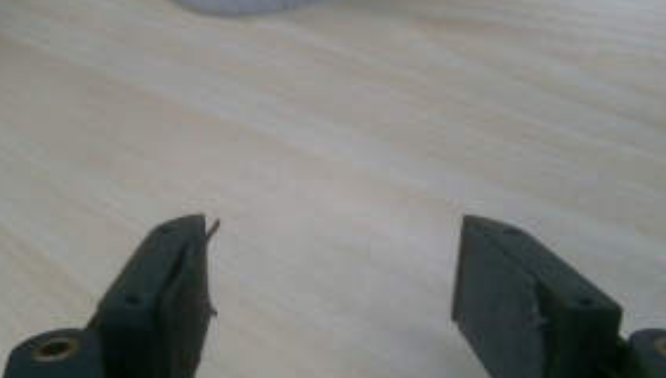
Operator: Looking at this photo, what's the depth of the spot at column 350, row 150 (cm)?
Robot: 18.0 centimeters
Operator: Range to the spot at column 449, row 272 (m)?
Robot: 0.151 meters
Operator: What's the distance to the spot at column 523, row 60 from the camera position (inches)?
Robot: 7.1 inches
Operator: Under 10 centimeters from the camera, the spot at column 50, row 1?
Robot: No
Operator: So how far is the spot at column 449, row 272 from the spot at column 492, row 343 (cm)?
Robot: 6.1 centimeters
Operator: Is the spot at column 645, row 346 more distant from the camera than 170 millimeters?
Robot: No
